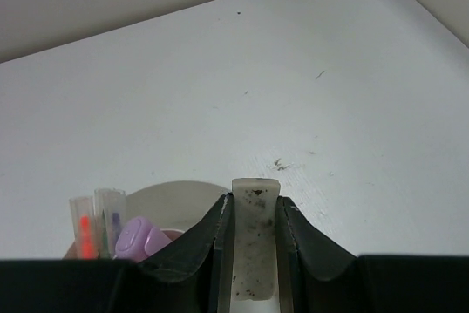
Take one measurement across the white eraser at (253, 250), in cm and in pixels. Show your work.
Physical size ≈ 5.4 cm
Edges: (252, 299), (256, 179)
Apparent size = √((256 - 252)² + (299 - 179)²) = 120 px
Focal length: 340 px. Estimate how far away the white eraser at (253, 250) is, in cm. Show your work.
Depth = focal length · physical size / apparent size = 340 · 5.4 / 120 = 15.3 cm
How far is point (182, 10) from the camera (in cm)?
47.9
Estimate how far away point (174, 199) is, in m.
0.237
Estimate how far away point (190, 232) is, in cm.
10.0
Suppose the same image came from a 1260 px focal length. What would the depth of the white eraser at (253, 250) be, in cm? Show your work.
Depth = focal length · physical size / apparent size = 1260 · 5.4 / 120 = 56.7 cm
